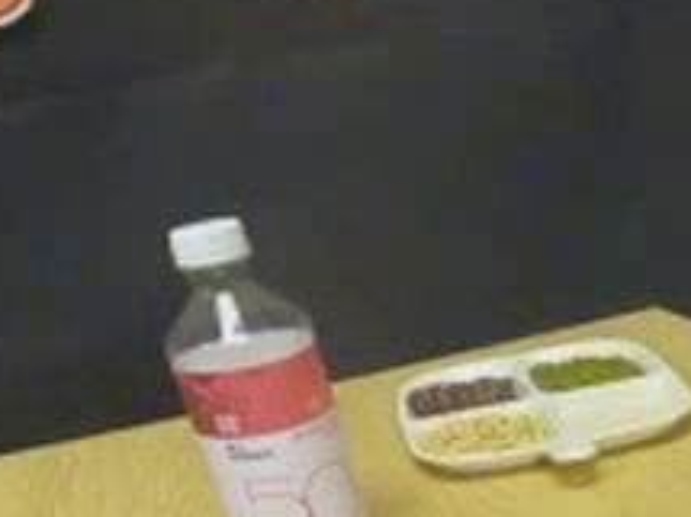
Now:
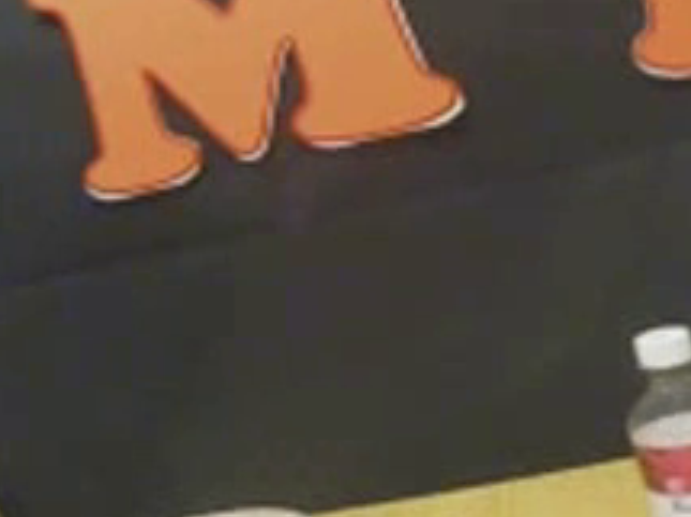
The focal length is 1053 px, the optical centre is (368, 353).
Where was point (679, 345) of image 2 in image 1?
[224, 240]
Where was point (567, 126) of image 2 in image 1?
[147, 31]
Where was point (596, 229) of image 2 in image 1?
[171, 147]
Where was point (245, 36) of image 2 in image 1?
out of view
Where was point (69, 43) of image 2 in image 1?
out of view
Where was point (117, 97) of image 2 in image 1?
out of view
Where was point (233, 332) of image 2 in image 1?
out of view
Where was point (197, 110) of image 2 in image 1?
out of view
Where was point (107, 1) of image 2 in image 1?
out of view
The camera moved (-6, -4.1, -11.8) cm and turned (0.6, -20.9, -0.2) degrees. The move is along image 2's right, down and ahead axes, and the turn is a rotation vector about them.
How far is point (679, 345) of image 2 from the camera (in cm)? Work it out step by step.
In image 1: (224, 240)
Lens distortion: too large to triangulate
Depth ≈ 53.2 cm
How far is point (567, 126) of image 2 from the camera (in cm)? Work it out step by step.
In image 1: (147, 31)
Lens distortion: too large to triangulate
Depth ≈ 83.8 cm
